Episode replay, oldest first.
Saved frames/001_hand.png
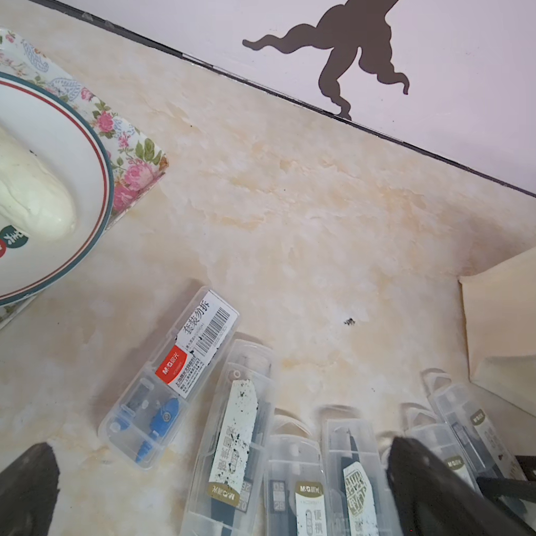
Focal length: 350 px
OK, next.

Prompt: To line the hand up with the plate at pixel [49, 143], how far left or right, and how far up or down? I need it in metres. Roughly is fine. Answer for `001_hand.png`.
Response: 0.14 m left, then 0.04 m up

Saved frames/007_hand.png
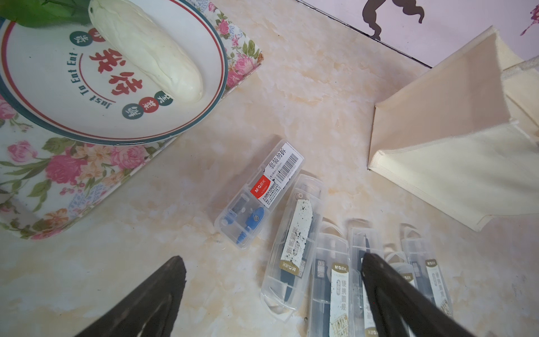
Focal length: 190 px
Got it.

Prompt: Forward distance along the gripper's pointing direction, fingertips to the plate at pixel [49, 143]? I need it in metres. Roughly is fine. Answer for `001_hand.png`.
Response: 0.24 m

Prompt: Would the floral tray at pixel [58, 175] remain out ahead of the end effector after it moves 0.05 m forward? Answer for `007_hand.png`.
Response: Yes

